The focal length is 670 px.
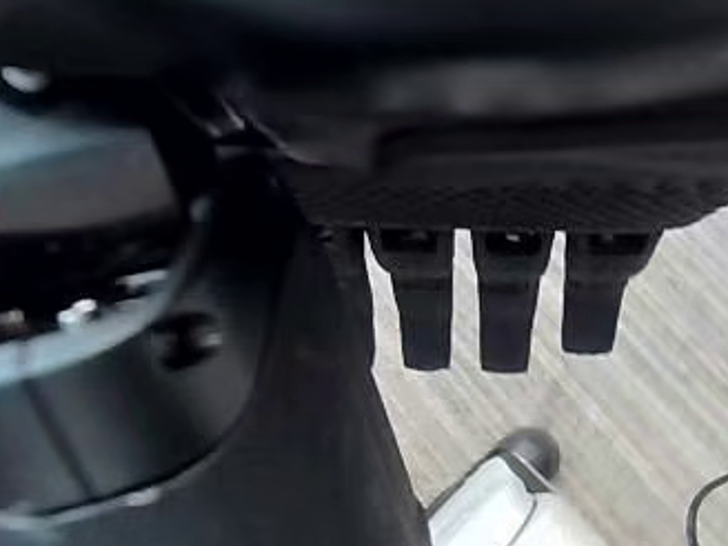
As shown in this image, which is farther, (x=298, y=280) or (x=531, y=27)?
(x=298, y=280)

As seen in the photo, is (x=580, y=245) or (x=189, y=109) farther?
(x=580, y=245)

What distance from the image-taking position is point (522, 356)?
0.575 feet

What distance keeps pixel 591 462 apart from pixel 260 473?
1.934 feet

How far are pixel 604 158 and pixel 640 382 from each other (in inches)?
23.56

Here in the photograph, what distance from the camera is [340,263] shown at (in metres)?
0.147

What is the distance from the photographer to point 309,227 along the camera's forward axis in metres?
0.074

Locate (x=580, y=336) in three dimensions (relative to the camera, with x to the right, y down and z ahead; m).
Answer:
(0.054, 0.016, 0.160)

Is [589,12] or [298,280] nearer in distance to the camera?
[589,12]

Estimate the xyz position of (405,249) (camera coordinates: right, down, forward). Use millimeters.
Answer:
(9, -5, 145)

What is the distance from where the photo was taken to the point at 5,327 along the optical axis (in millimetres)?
66

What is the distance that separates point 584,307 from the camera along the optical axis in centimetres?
14.9

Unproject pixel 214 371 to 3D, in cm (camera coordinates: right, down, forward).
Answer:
(-1.3, 0.9, 6.2)

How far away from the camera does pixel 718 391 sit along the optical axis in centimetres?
57.2

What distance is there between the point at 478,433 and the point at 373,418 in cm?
57.1

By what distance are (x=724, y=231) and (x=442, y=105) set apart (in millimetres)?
646

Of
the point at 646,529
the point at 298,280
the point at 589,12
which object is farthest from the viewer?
the point at 646,529

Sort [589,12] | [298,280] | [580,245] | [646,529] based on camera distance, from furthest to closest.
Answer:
1. [646,529]
2. [580,245]
3. [298,280]
4. [589,12]

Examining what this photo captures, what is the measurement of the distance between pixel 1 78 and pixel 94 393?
2.6 cm

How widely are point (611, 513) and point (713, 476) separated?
9.9 cm

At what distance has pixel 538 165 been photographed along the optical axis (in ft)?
0.195

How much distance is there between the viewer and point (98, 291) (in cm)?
6.7

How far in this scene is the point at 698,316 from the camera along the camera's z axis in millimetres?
592
